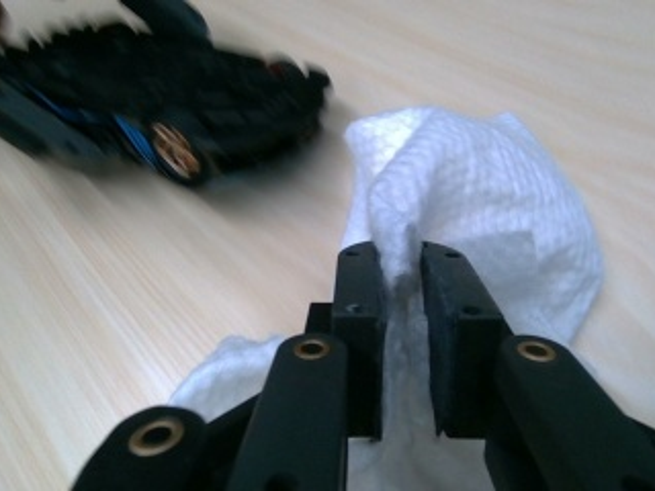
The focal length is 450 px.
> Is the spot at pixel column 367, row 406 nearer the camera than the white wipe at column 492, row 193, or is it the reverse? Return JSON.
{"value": "spot at pixel column 367, row 406"}
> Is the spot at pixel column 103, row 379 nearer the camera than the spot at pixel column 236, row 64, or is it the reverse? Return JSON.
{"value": "spot at pixel column 103, row 379"}
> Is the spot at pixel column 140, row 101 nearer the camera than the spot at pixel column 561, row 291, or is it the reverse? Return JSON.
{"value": "spot at pixel column 561, row 291"}
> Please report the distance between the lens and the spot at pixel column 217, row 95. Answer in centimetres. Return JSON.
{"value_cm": 16.2}
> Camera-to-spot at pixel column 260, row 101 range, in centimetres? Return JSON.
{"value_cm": 16.0}
